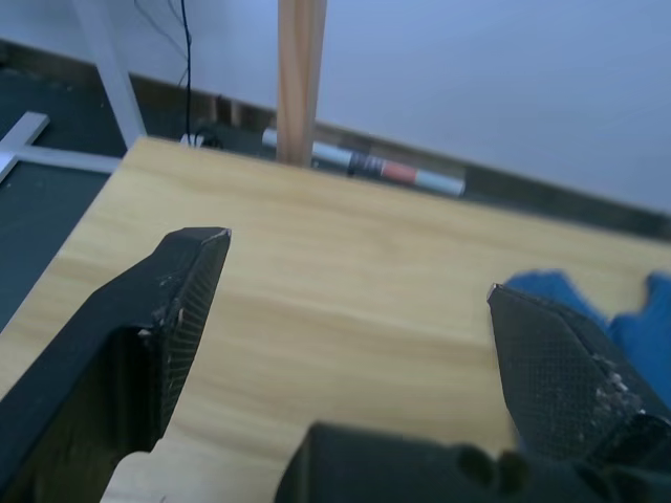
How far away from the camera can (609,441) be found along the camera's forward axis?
63 mm

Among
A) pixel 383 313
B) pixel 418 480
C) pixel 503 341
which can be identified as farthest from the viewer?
pixel 383 313

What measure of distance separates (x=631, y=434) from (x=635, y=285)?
23.4 centimetres

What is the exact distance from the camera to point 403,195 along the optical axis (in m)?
0.300

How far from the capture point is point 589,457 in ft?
0.214

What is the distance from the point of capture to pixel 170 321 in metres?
0.062

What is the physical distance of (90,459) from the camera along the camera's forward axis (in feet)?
0.203

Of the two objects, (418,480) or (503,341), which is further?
(503,341)

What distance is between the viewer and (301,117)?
0.281 meters

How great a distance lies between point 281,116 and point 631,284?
0.247m

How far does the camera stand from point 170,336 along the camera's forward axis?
6.3 cm

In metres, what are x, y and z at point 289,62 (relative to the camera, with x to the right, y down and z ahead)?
(-0.029, -0.123, 0.266)

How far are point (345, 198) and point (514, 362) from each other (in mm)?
220

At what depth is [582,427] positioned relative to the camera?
67 mm

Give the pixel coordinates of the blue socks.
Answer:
[556,293]

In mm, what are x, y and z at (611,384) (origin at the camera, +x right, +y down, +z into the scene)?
(43, 20, 63)

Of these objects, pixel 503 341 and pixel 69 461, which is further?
pixel 503 341

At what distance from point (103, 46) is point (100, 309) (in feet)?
2.701
